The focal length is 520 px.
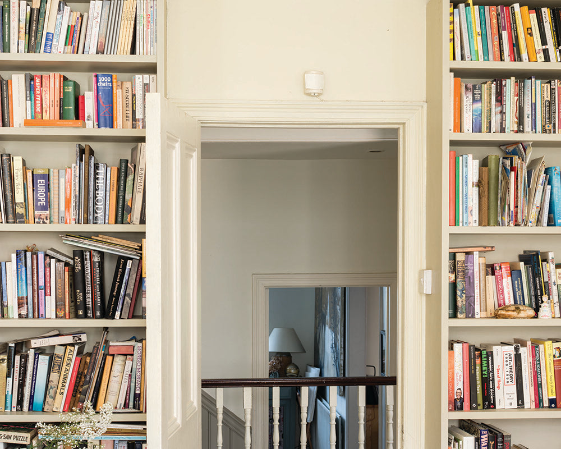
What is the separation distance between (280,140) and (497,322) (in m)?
1.49

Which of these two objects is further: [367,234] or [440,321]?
[367,234]

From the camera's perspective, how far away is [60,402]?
6.67ft

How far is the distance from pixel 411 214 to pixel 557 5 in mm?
1067

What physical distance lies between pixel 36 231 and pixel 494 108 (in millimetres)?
1947

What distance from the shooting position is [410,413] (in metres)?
2.19

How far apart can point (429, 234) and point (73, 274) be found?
4.82 feet

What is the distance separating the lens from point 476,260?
2.11 m

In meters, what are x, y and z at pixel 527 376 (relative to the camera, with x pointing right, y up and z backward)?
(1.01, -0.62, -2.11)

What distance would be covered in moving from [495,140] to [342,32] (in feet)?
2.53

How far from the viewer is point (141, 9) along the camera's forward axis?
2047 millimetres

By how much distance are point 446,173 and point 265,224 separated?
2.74 meters

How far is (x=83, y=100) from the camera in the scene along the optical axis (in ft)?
6.85

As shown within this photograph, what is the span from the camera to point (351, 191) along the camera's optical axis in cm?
468

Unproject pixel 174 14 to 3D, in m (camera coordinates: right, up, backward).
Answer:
(-0.44, 0.87, -2.14)

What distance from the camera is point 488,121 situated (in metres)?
2.12

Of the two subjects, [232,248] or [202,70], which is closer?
[202,70]

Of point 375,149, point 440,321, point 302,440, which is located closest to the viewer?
point 440,321

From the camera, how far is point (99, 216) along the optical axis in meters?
2.05

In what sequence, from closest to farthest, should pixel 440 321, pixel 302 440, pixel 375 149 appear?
pixel 440 321, pixel 302 440, pixel 375 149

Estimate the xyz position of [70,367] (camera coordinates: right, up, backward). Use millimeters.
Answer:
(-835, -569, -2055)

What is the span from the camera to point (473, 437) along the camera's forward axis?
2.07 metres

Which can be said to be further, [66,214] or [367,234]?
[367,234]
